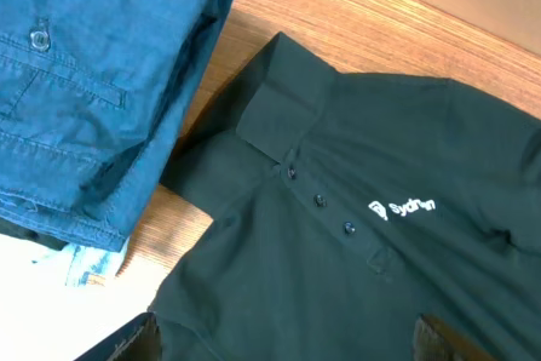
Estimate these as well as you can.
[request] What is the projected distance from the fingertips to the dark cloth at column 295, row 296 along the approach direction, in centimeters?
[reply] 21.5cm ahead.
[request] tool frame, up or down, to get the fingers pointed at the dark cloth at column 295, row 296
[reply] Move the gripper down.
